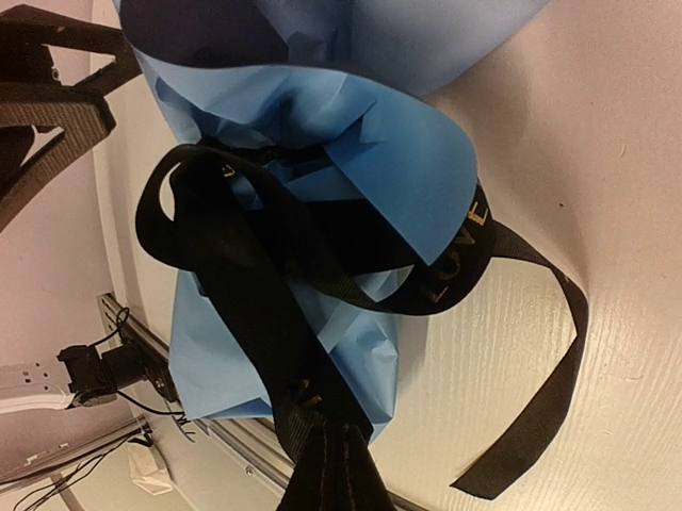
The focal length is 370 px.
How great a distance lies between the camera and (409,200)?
84 millimetres

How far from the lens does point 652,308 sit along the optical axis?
0.105 m

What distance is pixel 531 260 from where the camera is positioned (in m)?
0.138

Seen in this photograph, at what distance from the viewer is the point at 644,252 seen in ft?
0.343

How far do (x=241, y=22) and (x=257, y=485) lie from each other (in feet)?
1.455

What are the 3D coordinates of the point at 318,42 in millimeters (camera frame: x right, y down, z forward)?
(-6, -85, 129)

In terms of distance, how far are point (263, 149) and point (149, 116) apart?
28.5cm

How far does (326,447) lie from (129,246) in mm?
501

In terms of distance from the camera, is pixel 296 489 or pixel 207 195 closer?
pixel 296 489

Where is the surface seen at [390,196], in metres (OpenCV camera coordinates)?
(0.014, -0.015, 0.091)

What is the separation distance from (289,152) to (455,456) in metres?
0.187

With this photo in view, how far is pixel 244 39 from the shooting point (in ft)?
0.294

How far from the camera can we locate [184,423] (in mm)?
488

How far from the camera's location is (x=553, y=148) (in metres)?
0.121

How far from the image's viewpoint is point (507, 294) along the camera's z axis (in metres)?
0.148

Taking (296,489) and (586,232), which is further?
(586,232)

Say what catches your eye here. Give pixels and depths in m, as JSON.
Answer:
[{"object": "ribbon", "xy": [310, 363], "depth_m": 0.111}]

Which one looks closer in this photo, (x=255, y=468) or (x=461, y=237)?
(x=461, y=237)
